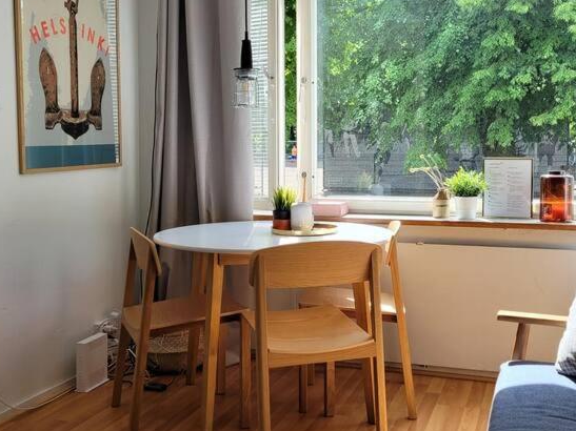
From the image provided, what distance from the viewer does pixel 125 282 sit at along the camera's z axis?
3594 mm

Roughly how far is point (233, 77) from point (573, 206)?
5.67ft

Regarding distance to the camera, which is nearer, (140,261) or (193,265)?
(140,261)

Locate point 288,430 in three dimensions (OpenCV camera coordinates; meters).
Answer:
(0.00, 0.83, 2.96)

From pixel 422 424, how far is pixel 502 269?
2.80 ft

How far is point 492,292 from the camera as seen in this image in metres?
3.46

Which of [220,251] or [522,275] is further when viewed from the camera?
[522,275]

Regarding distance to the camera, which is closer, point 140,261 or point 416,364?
point 140,261

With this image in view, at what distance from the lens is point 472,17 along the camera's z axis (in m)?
3.64

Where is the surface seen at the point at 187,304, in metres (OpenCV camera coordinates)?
(-0.42, 0.38, 3.26)

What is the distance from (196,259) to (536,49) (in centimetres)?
191

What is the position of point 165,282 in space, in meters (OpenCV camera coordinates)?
(-0.62, 0.34, 3.87)

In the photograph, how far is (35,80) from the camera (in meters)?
3.21

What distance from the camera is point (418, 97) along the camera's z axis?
12.4 ft

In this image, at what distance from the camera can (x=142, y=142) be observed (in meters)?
3.97

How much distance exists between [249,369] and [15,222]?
113 centimetres

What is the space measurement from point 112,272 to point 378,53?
5.77 feet

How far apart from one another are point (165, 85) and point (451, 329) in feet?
5.94

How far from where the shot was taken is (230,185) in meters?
3.68

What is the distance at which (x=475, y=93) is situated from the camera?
3661 millimetres

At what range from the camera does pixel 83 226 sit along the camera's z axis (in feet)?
11.8
